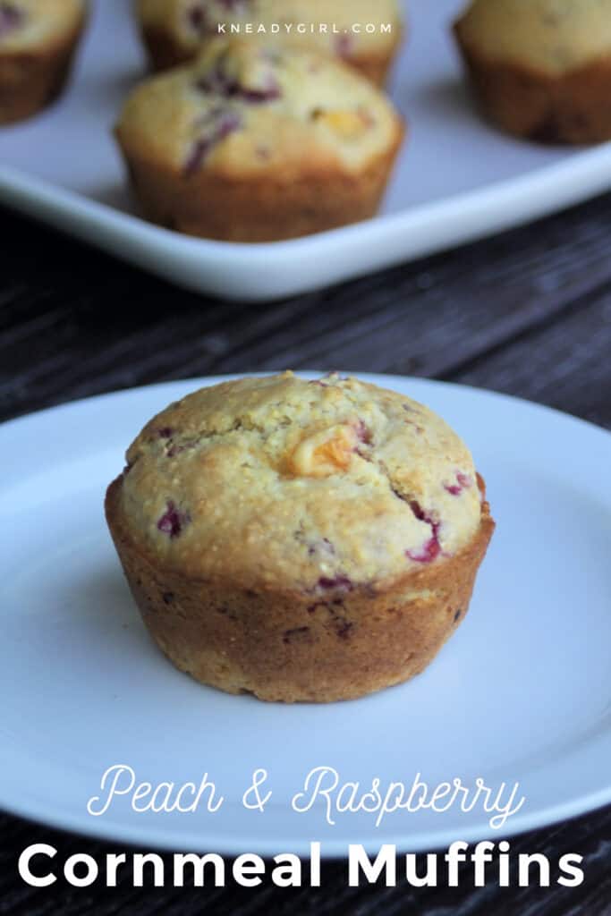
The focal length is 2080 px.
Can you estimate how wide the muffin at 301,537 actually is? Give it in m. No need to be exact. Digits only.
0.07

